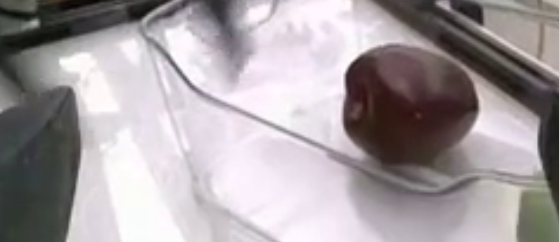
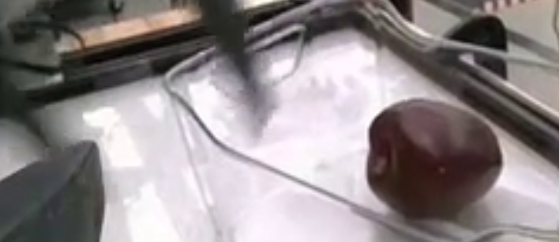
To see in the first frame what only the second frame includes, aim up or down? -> up
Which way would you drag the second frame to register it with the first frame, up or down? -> up
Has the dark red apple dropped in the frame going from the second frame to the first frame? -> no
